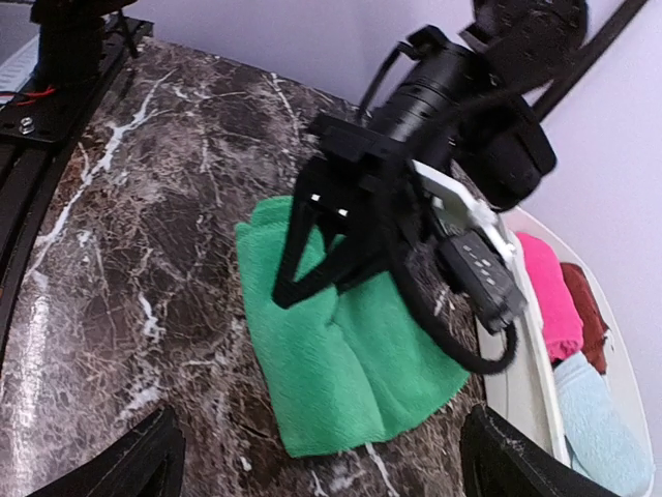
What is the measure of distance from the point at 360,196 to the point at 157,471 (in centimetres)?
15.8

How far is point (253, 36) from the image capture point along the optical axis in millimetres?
447

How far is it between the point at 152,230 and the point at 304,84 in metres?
0.357

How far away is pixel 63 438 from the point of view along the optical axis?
0.125 meters

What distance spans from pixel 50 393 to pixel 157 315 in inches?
3.14

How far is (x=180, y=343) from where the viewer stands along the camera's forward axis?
19.0cm

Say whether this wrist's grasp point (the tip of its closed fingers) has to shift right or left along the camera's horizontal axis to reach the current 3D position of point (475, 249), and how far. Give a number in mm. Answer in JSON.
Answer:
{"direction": "right", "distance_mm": 74}

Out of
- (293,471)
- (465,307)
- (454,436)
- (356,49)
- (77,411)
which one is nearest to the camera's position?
(454,436)

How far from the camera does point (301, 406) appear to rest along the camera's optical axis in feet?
0.538

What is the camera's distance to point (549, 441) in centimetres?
18.3

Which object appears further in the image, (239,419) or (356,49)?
(356,49)

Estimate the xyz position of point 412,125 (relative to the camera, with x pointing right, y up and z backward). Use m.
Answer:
(0.052, 0.071, -0.191)

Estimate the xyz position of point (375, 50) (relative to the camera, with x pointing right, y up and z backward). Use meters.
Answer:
(0.086, 0.316, -0.499)

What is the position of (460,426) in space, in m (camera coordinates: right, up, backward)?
(0.037, -0.047, -0.082)

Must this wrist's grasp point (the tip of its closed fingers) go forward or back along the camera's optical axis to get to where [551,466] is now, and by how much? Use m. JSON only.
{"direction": "back", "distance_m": 0.041}

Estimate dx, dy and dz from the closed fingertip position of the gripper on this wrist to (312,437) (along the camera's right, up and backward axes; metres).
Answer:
(-0.005, -0.040, -0.063)

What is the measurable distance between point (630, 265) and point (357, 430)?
582mm

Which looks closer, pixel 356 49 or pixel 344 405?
pixel 344 405

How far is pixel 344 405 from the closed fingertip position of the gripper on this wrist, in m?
0.068

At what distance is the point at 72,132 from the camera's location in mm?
231

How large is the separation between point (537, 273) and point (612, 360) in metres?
0.194

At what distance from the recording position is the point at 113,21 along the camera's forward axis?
0.343m

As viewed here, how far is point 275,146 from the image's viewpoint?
35.0 cm

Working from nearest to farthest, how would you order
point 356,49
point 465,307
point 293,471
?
point 293,471 → point 465,307 → point 356,49

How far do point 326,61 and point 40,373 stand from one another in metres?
0.534

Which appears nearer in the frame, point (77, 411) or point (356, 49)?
point (77, 411)

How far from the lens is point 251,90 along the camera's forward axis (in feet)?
1.310
